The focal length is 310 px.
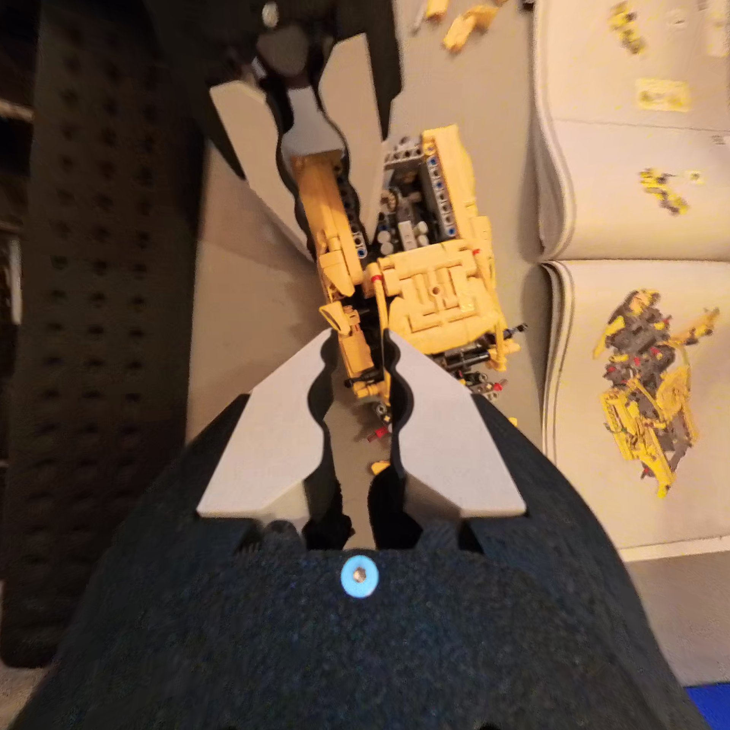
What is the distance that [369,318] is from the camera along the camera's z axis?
0.206 meters

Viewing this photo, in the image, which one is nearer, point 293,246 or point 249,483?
point 249,483

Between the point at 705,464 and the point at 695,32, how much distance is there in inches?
15.38

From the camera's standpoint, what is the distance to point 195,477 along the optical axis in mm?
70

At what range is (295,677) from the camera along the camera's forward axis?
0.040 meters

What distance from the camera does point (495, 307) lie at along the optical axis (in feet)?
0.647

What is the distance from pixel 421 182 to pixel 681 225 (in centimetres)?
21.5

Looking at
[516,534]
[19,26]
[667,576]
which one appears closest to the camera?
[516,534]

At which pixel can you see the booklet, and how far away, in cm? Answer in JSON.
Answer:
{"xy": [632, 355], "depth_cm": 25.3}

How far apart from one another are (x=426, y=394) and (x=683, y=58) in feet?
1.408

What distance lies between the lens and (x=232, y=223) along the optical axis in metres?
0.231

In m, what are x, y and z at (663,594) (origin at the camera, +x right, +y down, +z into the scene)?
(0.266, 0.204, 0.273)

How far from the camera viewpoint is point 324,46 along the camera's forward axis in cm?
14.4

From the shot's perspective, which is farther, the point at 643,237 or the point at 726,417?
the point at 726,417

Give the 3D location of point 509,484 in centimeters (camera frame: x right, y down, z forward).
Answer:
(3.2, 2.6, 6.8)

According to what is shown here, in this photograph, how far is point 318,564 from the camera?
0.167 ft

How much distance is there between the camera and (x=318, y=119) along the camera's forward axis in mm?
239

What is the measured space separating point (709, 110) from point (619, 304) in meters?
0.218
